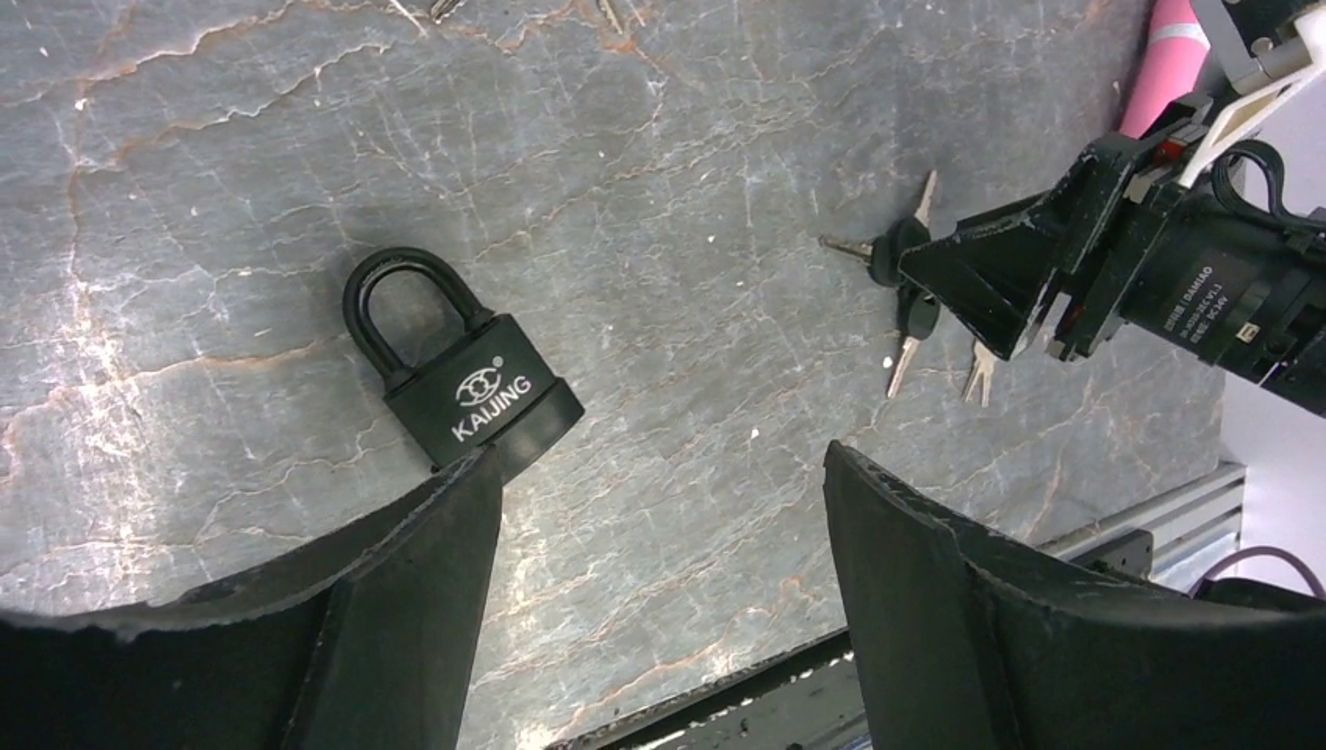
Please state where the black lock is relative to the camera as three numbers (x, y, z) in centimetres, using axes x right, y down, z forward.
(-6.5, 0.7, 23.4)

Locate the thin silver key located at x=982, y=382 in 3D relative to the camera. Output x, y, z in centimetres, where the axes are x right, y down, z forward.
(19.5, 0.2, 42.7)

